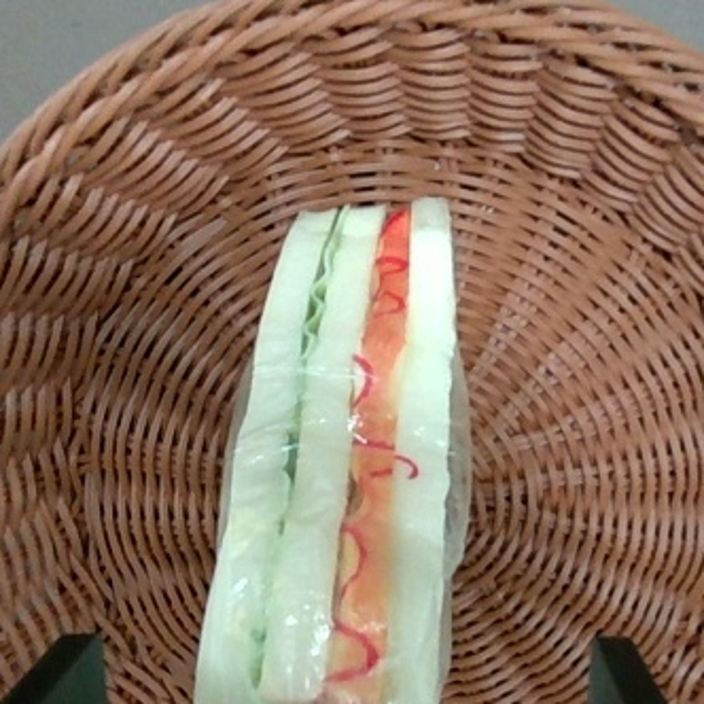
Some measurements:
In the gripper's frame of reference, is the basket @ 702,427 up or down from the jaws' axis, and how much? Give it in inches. It's 0.9in up in the gripper's frame.
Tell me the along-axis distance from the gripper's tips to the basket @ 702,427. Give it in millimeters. Estimated 106mm.
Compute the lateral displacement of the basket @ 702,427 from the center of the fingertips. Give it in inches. About 4.2in right, I think.
